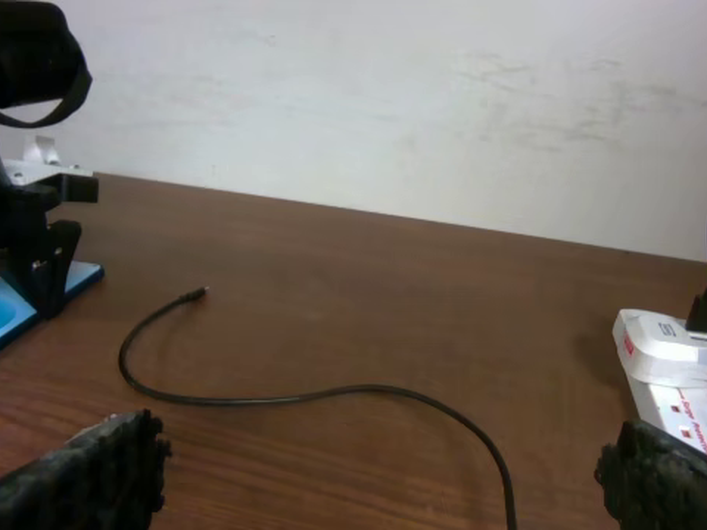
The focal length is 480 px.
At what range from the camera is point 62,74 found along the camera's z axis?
362 mm

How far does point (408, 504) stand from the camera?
271 millimetres

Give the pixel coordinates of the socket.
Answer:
[695,389]

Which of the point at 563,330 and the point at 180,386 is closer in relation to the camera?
the point at 180,386

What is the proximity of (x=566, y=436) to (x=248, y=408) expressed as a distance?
218 millimetres

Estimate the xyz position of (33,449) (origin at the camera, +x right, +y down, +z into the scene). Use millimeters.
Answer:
(-190, 110, 298)

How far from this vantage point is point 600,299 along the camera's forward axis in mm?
473

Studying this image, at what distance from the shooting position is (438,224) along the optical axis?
0.619 meters

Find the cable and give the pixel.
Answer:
[290, 399]

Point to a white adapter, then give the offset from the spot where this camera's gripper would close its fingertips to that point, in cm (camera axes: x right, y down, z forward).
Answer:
[676,334], offset (22.3, 1.5, 22.7)

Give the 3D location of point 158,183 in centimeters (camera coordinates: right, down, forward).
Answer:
(-27.6, -11.7, 70.1)

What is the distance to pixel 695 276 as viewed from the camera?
527 mm

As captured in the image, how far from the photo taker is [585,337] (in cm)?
41.6

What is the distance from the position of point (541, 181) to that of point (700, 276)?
21.5 centimetres

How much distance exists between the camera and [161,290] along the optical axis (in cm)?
45.4

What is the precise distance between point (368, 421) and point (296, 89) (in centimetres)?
42.5

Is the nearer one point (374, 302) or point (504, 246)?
point (374, 302)

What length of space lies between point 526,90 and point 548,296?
0.235 m

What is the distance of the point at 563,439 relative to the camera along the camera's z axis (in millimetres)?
314

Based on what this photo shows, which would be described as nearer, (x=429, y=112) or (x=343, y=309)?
(x=343, y=309)
